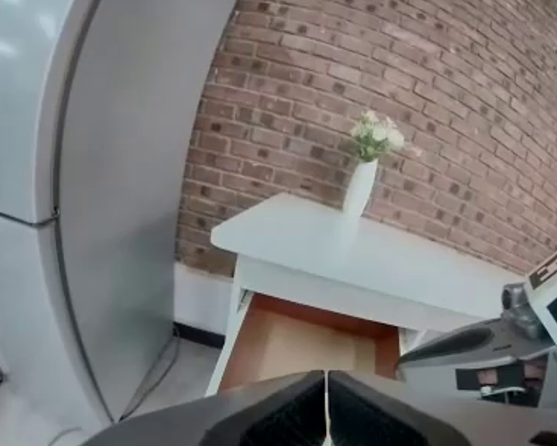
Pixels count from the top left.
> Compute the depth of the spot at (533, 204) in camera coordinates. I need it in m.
Its depth is about 0.703 m.
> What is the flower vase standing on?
It is standing on a white tabletop.
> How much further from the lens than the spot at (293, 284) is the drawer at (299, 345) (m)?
Looks like 0.095 m.
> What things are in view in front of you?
I can see a fridge, a brick wall, a white table with an open drawer, a white vase of flowers, a cable on the floor, and some grey equipment on the right.
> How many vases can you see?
Just one.
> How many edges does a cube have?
A cube has twelve edges.
